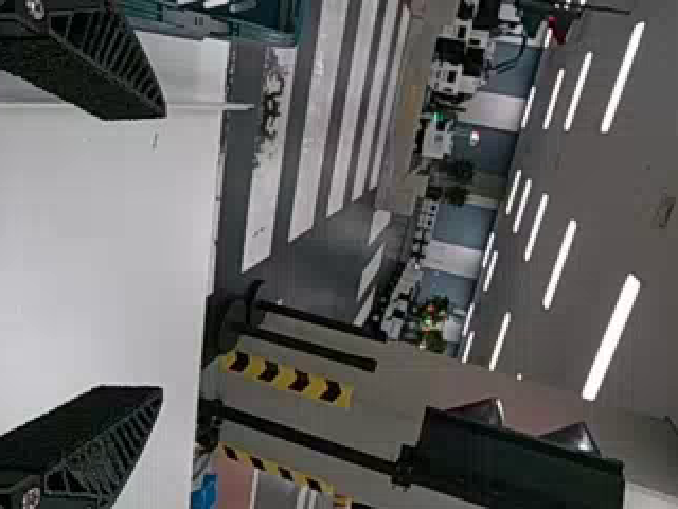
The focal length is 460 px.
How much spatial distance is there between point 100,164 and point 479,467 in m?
1.710

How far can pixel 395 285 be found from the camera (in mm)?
11472

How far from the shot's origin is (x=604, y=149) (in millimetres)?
5497

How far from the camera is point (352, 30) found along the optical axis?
359.3 centimetres

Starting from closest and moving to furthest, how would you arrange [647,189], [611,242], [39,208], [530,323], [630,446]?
[39,208], [630,446], [647,189], [611,242], [530,323]

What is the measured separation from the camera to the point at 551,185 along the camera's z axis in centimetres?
797.4

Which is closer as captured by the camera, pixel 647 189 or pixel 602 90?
pixel 647 189

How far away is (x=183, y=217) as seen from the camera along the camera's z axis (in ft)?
1.936

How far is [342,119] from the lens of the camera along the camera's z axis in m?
3.955

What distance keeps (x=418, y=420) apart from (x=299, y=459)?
773mm

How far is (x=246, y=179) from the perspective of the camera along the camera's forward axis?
97.80 inches

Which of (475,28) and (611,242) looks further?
(475,28)

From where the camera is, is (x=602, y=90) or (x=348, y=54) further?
(x=602, y=90)

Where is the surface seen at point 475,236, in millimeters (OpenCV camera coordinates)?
(4679, -621, 15744)

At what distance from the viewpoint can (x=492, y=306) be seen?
10.791m

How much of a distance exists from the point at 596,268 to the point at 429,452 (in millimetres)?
3924

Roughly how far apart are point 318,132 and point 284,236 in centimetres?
82.7

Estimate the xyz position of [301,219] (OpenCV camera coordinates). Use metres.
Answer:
(-0.287, -0.273, 3.574)

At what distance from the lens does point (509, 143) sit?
575.21 inches

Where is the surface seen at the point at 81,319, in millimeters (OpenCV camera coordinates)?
(-258, 65, 458)

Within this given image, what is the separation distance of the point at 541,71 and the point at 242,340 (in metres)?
13.014

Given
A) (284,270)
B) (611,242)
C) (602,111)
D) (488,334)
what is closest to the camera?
(284,270)

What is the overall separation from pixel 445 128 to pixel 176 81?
358.06 inches
